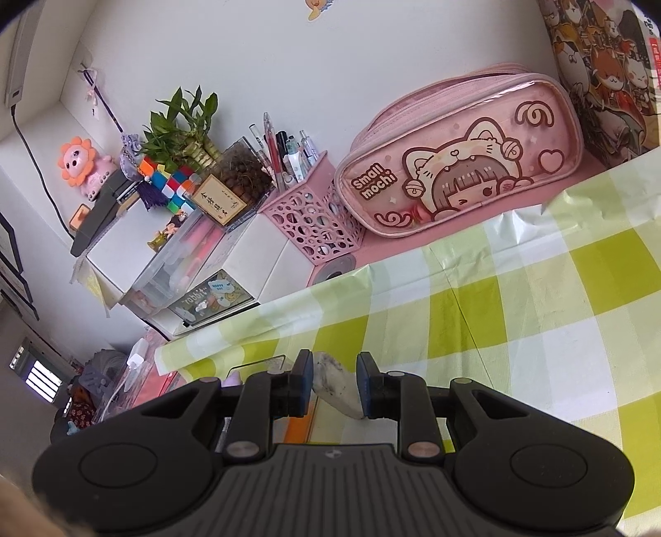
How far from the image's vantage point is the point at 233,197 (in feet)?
1.05

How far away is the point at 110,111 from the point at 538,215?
21.02 inches

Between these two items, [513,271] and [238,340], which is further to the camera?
[238,340]

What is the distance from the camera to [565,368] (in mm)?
120

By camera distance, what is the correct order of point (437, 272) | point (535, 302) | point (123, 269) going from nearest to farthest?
point (535, 302) < point (437, 272) < point (123, 269)

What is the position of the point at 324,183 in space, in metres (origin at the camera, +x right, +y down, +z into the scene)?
(-0.008, -0.110, 0.316)

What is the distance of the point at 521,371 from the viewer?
13.8 centimetres

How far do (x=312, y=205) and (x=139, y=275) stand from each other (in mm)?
224

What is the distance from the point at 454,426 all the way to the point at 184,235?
13.44 inches

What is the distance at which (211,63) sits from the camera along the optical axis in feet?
0.86

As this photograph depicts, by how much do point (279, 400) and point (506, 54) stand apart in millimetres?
335

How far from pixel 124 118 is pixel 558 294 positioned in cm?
52.9

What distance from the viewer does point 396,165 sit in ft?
0.75

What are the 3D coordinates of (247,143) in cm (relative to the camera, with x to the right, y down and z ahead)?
(-10.4, -17.5, 33.6)

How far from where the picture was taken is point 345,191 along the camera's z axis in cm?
26.4

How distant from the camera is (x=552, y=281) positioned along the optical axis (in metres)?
0.16

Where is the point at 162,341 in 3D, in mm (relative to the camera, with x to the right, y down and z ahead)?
(-377, 121, 605)

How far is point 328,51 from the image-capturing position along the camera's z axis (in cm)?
24.3

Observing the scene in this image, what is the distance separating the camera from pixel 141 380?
533mm

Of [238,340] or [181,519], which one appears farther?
[238,340]

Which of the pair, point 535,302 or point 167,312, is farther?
point 167,312

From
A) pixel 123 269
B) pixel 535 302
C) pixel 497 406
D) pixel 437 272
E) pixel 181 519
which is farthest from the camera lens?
pixel 123 269

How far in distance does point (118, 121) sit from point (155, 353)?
342 mm
